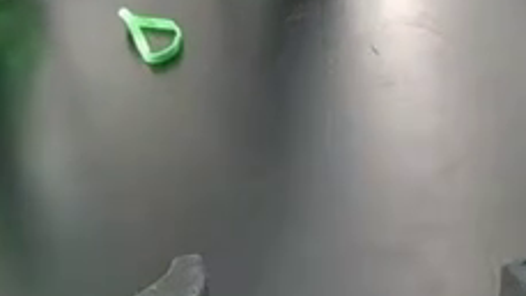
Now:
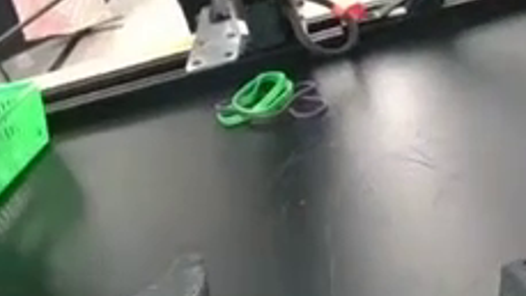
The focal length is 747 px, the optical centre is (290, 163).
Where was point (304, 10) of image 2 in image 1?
out of view
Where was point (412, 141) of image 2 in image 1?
[422, 9]
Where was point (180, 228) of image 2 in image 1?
[172, 71]
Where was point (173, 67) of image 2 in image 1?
out of view
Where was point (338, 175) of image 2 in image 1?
[342, 35]
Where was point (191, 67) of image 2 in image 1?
out of view
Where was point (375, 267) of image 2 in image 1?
[371, 127]
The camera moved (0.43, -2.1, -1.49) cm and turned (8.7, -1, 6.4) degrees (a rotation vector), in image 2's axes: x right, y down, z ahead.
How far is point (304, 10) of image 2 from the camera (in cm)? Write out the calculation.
In image 1: out of view, so can't triangulate
Estimated depth ≈ 72.1 cm
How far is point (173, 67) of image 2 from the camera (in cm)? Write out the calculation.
In image 1: out of view, so can't triangulate
Estimated depth ≈ 73.7 cm
